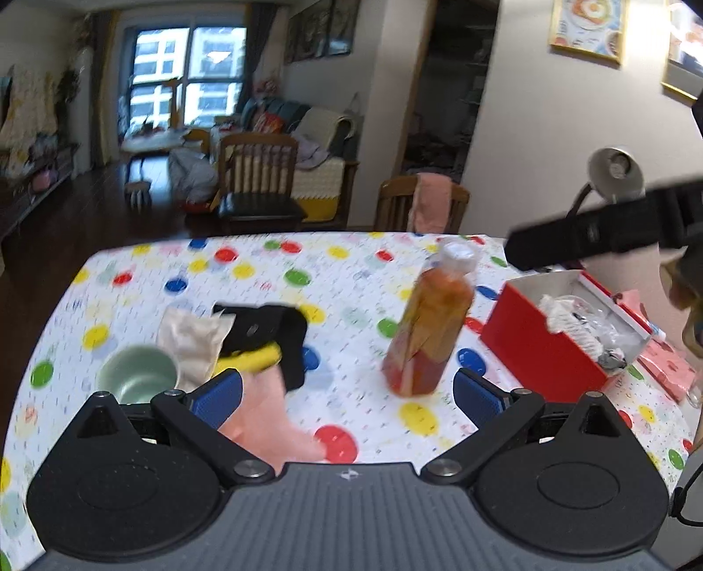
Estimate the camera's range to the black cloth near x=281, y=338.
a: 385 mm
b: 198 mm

a

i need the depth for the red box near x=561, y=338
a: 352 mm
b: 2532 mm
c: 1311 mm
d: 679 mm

a

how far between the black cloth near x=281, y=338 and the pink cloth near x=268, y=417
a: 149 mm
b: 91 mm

a

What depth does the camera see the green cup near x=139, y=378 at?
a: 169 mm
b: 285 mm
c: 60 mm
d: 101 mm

b

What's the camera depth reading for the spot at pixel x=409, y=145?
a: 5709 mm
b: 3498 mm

b

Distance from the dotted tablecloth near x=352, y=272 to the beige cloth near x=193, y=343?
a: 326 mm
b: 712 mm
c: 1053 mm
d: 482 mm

a

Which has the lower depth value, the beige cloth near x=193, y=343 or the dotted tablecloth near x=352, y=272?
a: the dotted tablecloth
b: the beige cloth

b

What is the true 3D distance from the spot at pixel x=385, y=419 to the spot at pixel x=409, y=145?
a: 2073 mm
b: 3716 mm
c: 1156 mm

b

